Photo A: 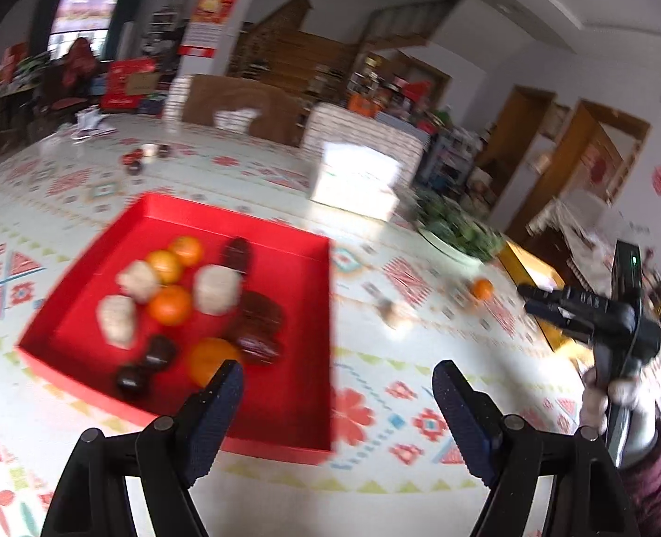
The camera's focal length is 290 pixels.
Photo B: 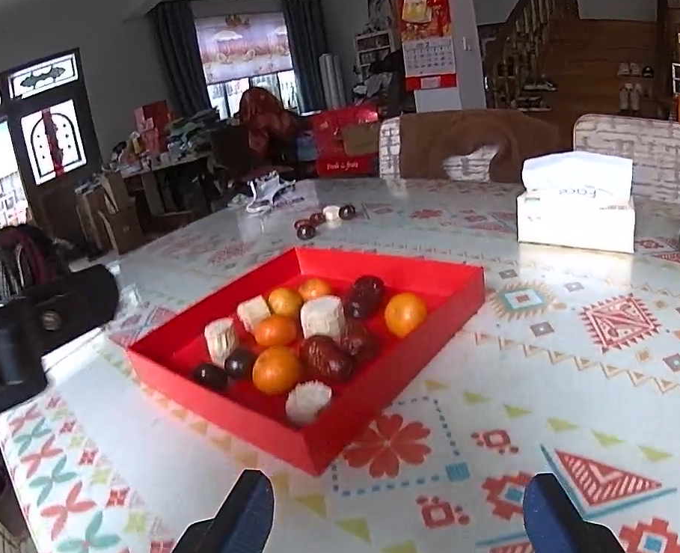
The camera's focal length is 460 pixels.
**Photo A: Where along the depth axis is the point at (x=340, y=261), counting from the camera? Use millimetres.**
It's about 362 millimetres away.

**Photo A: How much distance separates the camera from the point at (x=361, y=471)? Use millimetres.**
Estimated at 166 millimetres.

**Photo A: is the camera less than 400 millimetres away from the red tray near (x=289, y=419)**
Yes.

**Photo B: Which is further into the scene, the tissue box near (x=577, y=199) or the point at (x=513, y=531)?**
The tissue box near (x=577, y=199) is further away.

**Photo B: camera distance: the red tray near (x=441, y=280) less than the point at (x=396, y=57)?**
Yes.

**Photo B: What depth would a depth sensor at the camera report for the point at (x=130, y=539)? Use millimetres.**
I'd estimate 222 millimetres.

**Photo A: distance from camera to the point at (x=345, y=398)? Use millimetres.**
Approximately 213 millimetres.

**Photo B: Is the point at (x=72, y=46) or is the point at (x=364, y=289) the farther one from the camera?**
The point at (x=72, y=46), I'd say.

